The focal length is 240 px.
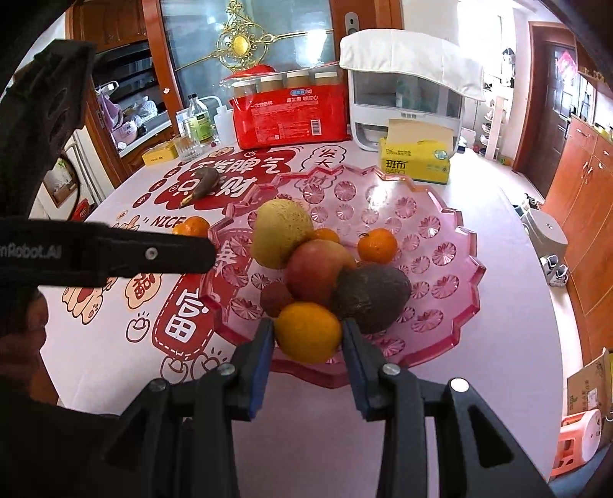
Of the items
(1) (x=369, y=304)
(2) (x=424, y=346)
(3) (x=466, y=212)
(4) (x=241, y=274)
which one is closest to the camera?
(2) (x=424, y=346)

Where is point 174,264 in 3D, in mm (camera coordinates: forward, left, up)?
(96, 61, 0)

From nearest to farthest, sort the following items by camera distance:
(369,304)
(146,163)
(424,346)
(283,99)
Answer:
(424,346) < (369,304) < (283,99) < (146,163)

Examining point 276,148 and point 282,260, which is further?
point 276,148

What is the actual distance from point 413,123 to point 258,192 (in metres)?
0.333

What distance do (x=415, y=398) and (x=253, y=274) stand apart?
0.203m

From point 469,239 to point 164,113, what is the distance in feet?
6.948

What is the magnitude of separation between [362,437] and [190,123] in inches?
35.17

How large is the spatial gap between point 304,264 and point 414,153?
12.50 inches

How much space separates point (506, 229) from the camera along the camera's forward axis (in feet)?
0.938

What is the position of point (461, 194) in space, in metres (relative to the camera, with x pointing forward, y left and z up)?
(0.351, -0.286, 0.128)

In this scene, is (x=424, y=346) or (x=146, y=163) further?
(x=146, y=163)

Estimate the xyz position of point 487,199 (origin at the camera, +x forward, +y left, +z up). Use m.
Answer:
(0.340, -0.348, 0.125)

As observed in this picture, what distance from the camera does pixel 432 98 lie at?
0.340m

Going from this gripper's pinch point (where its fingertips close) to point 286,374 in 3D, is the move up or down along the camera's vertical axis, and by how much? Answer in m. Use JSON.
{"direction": "down", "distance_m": 0.066}

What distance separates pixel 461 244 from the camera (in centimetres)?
19.9

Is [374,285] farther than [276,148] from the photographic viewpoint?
No

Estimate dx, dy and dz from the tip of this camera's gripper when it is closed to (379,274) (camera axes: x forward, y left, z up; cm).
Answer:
(5.3, -5.6, 2.8)

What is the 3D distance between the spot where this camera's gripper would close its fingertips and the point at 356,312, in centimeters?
5.6

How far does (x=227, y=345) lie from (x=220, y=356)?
15mm

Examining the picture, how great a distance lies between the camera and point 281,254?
215 millimetres

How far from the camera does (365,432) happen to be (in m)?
0.156

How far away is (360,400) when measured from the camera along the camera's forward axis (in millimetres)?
72

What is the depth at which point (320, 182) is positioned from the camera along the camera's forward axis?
0.304m

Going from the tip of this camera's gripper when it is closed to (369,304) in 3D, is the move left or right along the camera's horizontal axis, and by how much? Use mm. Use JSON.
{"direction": "right", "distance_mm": 45}

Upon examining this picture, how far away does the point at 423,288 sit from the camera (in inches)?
8.18

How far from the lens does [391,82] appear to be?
0.345 meters
